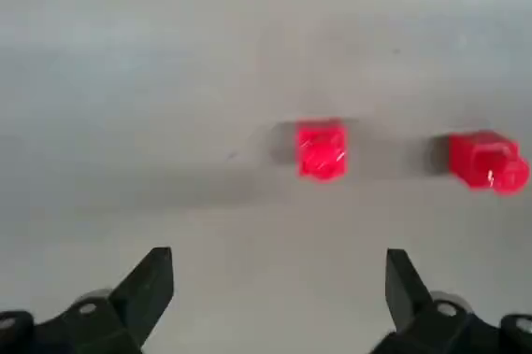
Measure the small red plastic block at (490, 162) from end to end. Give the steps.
True span: about 5.7 cm
Endpoints: (449, 162), (527, 162)
Apparent span = 527 - 449 = 78 px
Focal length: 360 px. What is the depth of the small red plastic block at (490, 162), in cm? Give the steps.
Distance from the camera = focal length * true span / apparent span = 360 * 5.7 / 78 = 26.3 cm
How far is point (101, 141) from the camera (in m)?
0.286
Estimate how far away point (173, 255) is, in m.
0.312
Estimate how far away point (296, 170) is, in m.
0.292
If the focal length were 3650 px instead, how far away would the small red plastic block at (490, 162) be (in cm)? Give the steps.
Distance from the camera = focal length * true span / apparent span = 3650 * 5.7 / 78 = 266.7 cm
